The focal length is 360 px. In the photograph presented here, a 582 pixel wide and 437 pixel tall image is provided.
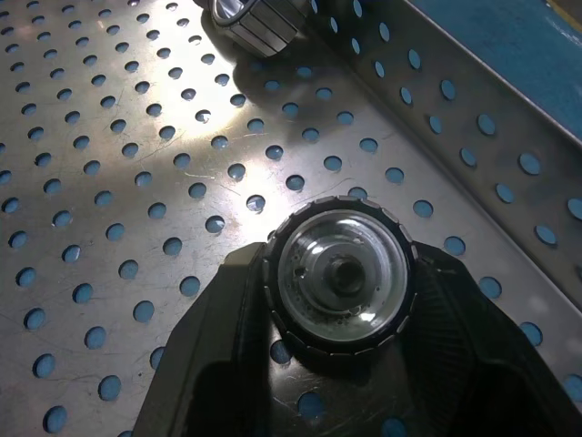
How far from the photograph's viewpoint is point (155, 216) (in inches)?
4.69

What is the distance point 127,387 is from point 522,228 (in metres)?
0.120

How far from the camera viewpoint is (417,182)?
120 mm

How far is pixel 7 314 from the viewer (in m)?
0.107

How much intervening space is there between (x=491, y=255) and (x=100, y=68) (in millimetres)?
171

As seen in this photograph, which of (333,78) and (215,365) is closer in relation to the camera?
(215,365)

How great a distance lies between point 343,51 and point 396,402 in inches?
5.01

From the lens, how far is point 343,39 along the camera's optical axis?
0.141 metres

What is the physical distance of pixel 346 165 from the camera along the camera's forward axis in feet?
0.411

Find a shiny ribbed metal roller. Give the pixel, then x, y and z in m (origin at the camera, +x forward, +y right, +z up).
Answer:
(341, 273), at (0.088, 0.013, -0.013)

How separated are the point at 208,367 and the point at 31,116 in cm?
14.1

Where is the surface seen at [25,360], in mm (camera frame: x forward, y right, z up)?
(100, -76, -40)

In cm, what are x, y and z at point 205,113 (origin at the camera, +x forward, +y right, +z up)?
(14.0, -3.3, 4.3)

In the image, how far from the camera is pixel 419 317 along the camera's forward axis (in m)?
0.084

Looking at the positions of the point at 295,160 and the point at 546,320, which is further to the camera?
the point at 295,160

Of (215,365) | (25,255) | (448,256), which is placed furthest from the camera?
(25,255)

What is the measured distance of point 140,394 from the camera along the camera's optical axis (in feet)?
0.307

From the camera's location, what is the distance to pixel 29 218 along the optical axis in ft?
0.399
